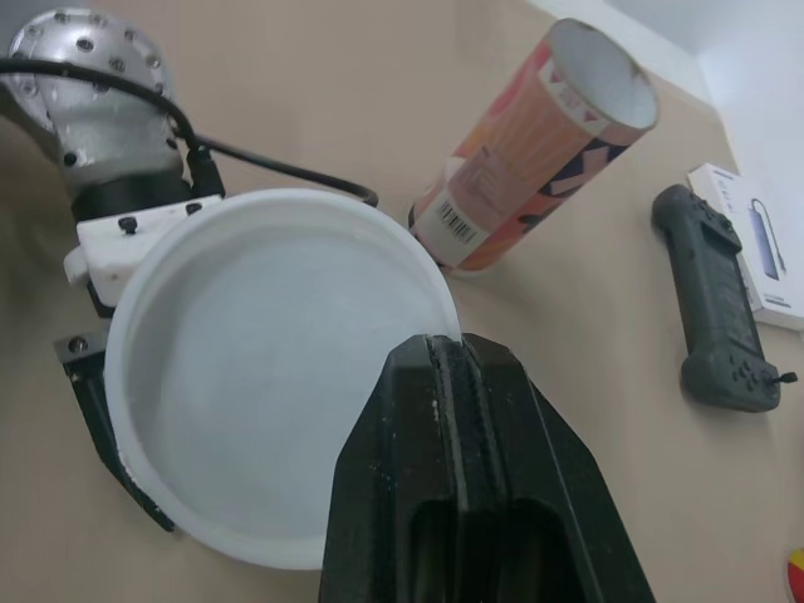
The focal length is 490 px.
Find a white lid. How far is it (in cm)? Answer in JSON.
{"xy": [258, 323], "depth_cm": 10.5}
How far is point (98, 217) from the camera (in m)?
0.20
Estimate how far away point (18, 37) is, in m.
0.19
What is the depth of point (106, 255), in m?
0.18
